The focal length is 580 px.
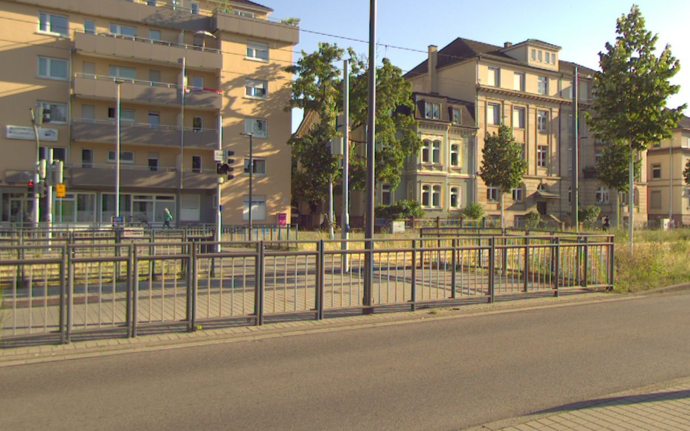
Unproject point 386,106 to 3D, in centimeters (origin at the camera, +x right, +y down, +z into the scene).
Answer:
(302, -754, 4096)

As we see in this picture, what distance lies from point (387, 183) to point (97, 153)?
20.4m

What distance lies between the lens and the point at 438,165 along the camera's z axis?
51.8 m

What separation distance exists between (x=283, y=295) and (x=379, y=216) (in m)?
41.6

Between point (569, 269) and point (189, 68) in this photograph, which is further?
point (189, 68)

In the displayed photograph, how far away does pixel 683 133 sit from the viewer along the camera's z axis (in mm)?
74165

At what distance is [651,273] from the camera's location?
1114cm

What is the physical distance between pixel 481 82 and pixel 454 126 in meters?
5.35

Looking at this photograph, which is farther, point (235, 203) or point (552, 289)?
point (235, 203)

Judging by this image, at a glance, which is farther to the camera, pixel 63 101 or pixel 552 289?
pixel 63 101

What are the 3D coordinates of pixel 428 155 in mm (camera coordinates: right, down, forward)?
(7465, -5156, 51273)

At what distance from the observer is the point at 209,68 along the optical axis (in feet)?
139

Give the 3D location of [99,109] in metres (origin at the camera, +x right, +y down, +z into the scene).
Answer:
(-16.40, -6.85, 38.71)

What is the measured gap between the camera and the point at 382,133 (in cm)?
4082

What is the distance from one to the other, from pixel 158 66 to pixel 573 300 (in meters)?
37.6

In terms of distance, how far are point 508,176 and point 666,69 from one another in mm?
18040

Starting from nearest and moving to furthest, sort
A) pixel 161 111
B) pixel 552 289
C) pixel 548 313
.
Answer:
pixel 548 313
pixel 552 289
pixel 161 111

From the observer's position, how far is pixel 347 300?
330 inches

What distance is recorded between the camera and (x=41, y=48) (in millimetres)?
36972

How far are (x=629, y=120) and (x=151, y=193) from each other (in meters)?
34.4

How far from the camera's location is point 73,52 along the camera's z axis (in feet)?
125

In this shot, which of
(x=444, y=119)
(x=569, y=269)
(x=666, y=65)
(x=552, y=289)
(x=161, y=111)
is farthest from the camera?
(x=444, y=119)

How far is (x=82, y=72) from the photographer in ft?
126
